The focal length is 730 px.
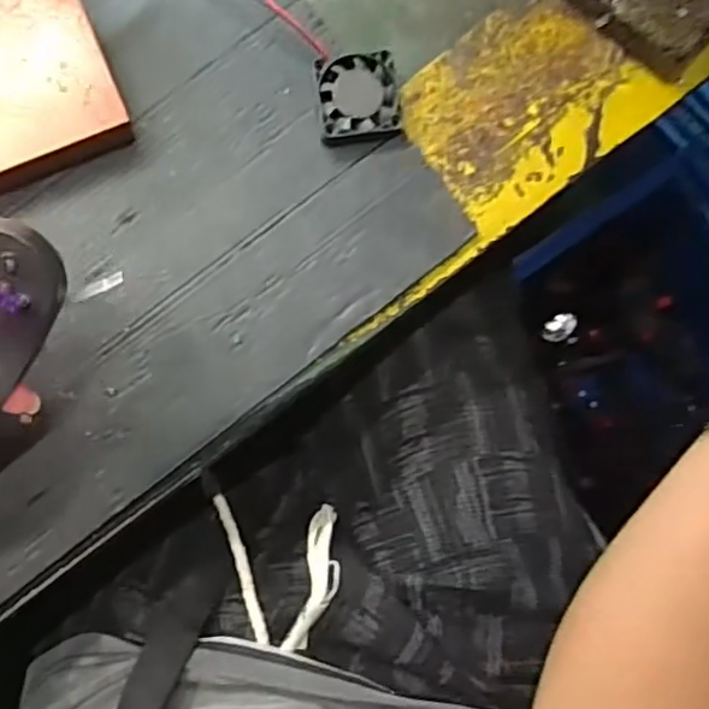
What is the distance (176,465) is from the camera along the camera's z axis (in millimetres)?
340

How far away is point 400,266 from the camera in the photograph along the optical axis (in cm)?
36.5

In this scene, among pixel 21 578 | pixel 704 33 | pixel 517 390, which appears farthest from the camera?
pixel 517 390

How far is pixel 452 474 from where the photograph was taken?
16.58 inches

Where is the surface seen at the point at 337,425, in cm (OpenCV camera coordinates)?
(-1.3, 4.3, 44.3)

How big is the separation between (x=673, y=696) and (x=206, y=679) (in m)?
0.225

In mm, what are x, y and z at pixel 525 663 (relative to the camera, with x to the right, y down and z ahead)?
(89, 169, 416)

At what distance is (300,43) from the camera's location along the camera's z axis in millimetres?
365

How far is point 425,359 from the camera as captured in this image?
0.425 metres

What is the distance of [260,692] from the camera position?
392 mm

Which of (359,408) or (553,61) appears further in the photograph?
(359,408)

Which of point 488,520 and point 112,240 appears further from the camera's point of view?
point 488,520

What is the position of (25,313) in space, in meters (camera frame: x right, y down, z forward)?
(-0.125, -0.015, 0.261)

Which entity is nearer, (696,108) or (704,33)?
(704,33)

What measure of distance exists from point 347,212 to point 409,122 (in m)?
0.058

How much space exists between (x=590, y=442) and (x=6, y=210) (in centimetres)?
94.8

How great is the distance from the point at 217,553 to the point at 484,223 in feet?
0.794

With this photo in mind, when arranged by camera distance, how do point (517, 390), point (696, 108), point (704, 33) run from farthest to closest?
point (696, 108) → point (517, 390) → point (704, 33)

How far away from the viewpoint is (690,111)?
91.6 cm

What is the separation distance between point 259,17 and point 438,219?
13.4 centimetres

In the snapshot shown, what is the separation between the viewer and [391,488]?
426mm

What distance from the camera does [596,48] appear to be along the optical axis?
395 millimetres
